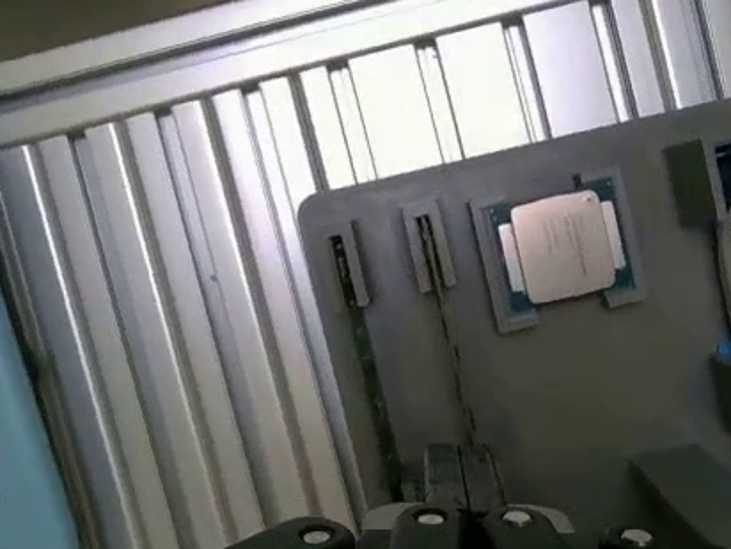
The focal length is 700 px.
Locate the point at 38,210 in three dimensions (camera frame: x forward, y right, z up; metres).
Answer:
(0.317, -0.145, 0.029)

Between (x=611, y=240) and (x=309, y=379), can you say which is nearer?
(x=611, y=240)

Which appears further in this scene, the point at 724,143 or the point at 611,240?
the point at 611,240

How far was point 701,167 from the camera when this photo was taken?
261mm

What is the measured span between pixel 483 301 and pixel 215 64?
156mm

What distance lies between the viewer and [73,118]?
0.31m

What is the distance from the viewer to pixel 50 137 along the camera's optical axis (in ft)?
1.03

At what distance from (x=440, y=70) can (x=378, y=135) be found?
0.04 m

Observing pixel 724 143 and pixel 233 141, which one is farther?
pixel 233 141

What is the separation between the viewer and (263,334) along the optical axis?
12.44 inches

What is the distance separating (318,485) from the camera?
12.57 inches

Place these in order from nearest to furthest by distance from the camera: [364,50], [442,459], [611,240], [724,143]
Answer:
[442,459] < [724,143] < [611,240] < [364,50]

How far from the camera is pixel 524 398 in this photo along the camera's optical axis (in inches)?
11.91

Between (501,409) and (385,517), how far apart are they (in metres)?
0.20

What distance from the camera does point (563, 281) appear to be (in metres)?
0.28

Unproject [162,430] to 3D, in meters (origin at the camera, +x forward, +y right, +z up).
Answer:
(0.322, -0.091, -0.070)

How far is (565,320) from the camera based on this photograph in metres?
0.30

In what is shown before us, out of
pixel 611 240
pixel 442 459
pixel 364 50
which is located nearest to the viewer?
pixel 442 459

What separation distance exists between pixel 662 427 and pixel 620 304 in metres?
0.06

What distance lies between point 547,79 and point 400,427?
0.542ft

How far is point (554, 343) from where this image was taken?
30.0 cm

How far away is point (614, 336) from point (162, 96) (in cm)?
22.4

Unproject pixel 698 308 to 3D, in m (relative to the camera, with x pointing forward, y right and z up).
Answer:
(0.296, 0.145, -0.015)
